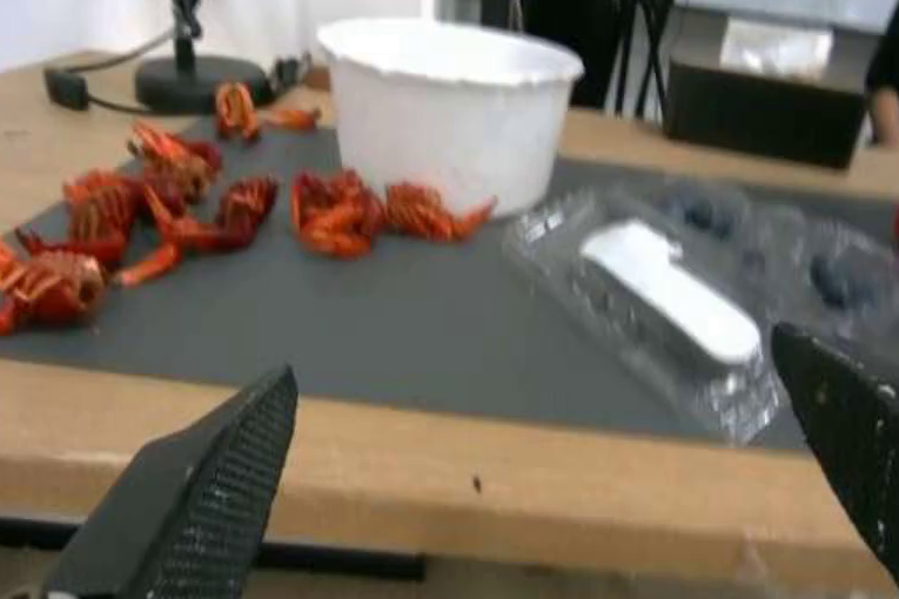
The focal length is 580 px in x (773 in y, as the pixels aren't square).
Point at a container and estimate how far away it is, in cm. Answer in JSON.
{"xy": [454, 109], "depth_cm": 40.7}
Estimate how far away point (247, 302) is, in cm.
33.6
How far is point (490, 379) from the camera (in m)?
0.303
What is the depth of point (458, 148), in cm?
42.3
